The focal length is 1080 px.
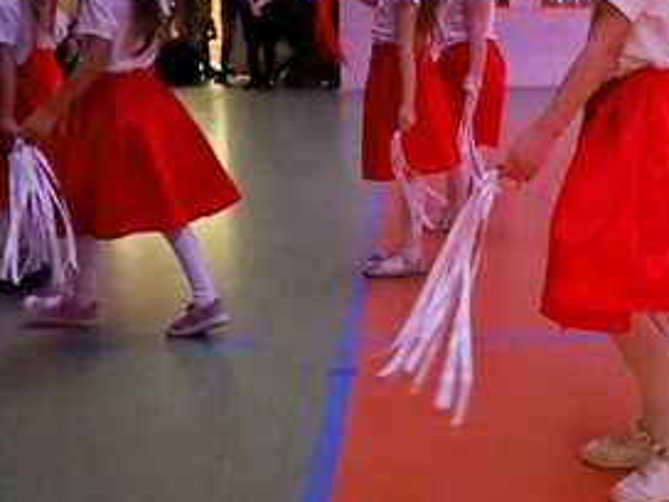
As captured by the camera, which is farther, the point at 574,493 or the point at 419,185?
the point at 419,185

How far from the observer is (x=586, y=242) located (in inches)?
82.8

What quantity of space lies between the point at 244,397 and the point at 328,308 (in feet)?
2.84

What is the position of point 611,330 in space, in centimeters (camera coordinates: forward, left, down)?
(212, -55, 16)

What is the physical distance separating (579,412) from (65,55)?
9.25 m

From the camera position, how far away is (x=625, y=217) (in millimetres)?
2089

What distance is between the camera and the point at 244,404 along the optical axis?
2.98 meters

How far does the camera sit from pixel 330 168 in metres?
6.82

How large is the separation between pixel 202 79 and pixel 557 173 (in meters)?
7.31

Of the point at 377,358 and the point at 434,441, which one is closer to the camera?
the point at 434,441

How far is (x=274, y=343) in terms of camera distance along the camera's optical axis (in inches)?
137

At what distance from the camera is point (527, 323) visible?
357cm

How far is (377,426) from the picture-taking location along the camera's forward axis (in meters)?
2.78

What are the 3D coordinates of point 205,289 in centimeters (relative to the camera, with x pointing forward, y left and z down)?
(356, 40, 12)

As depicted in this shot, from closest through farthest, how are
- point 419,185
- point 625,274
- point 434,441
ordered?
point 625,274
point 434,441
point 419,185

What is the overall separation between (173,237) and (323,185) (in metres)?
2.83

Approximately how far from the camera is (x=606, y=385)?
2.98 meters

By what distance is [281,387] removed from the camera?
3.09 m

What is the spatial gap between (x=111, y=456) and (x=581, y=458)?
1.10m

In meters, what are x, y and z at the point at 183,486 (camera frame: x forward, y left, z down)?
(2.51, 0.32, 0.51)

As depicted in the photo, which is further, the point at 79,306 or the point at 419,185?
the point at 419,185

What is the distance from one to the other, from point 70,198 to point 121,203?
20cm

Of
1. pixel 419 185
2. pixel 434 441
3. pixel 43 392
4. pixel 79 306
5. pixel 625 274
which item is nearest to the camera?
pixel 625 274
